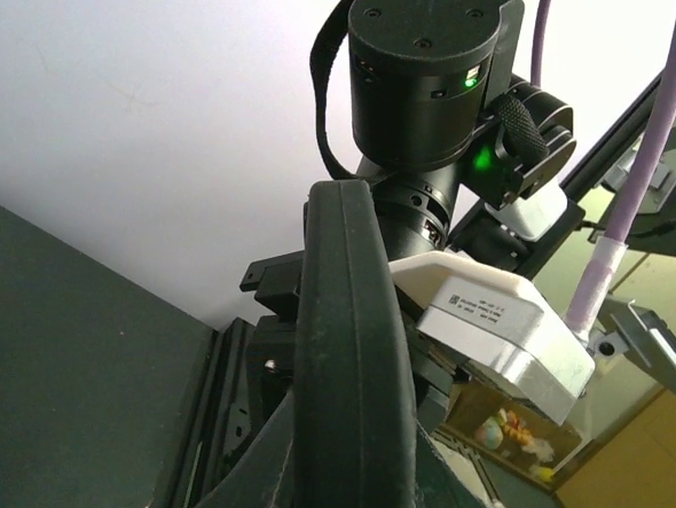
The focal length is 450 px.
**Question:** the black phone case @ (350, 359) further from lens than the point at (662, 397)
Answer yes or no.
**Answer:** No

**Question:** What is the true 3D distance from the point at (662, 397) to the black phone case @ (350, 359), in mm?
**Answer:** 3719 mm

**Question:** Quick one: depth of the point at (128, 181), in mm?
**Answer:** 632 mm

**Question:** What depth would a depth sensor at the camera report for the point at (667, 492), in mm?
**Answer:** 2536 mm

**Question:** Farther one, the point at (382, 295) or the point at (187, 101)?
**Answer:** The point at (187, 101)

